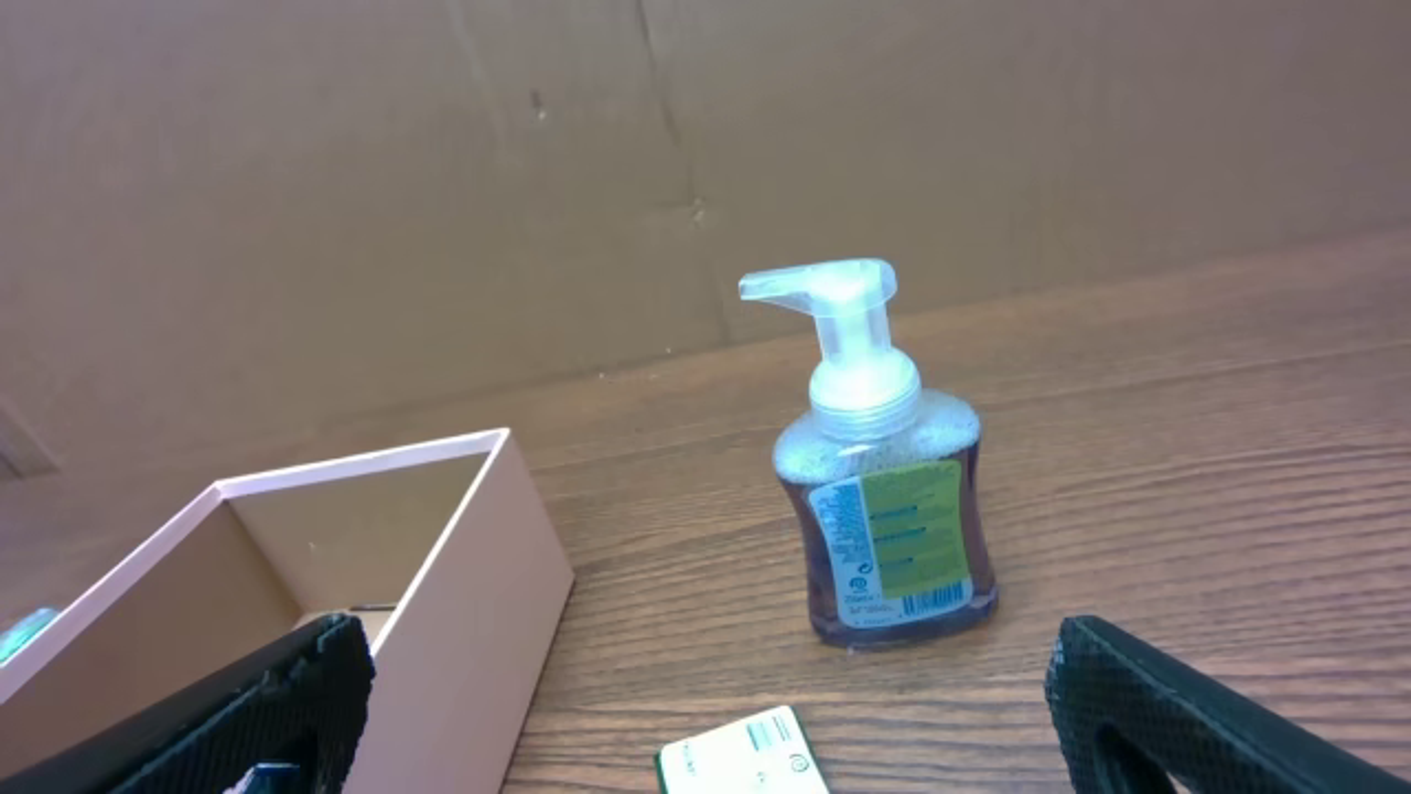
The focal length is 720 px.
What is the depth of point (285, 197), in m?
0.623
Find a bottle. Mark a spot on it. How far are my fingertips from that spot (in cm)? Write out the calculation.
Where the fingertips would meet: pixel (697, 656), depth ≈ 9.5 cm
Bottle: pixel (878, 451), depth ≈ 26.9 cm
Ahead = object depth - fingertip depth = 26.9 - 9.5 = 17.4 cm
Right of the fingertips ≈ 6.8 cm
Down from the fingertips ≈ -1.3 cm
Straight-line distance = sqrt(ahead^2 + right^2 + down^2) = sqrt(17.4^2 + 6.8^2 + (-1.3)^2) = 18.7 cm
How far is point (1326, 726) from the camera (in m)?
0.238
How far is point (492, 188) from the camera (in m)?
0.594
